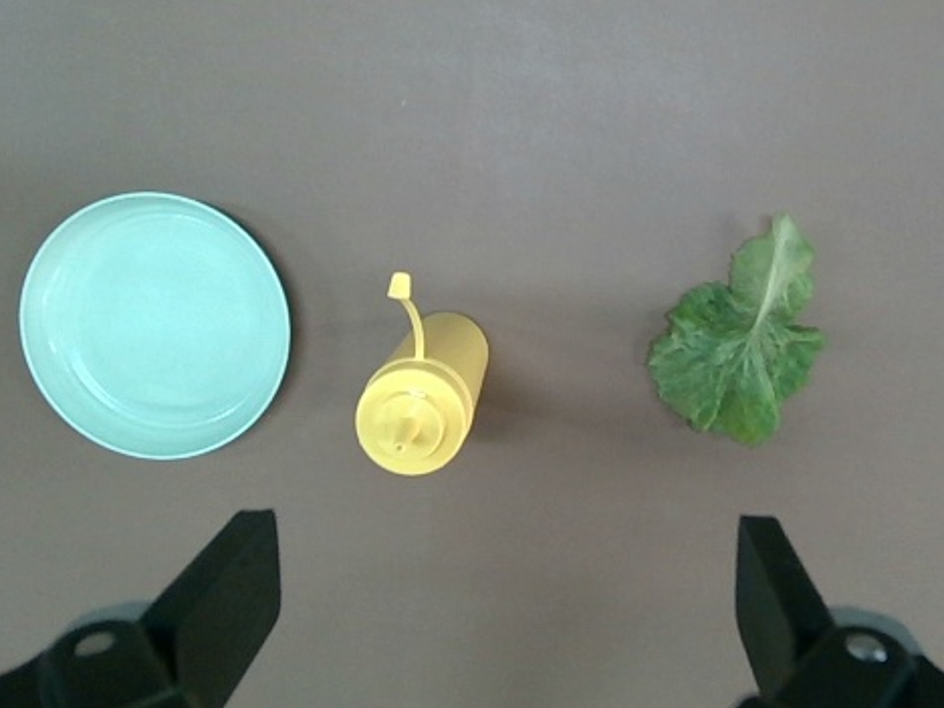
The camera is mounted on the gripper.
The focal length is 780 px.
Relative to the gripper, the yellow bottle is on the left.
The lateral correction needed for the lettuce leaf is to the right.
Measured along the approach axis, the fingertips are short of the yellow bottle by 251 millimeters.
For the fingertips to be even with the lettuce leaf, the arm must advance 405 millimeters.
